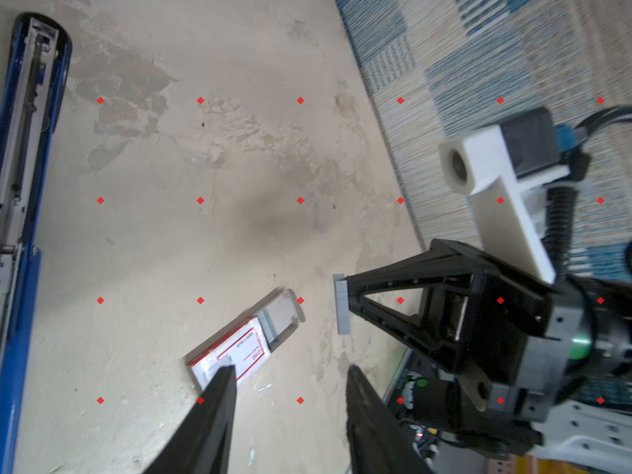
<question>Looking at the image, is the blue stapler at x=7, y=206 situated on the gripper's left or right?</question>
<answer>It's left for the blue stapler at x=7, y=206.</answer>
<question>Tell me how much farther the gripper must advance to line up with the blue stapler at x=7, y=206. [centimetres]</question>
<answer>7.3 cm ahead.</answer>
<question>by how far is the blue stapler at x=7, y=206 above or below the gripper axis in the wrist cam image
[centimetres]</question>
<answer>You need 3.4 cm up.</answer>
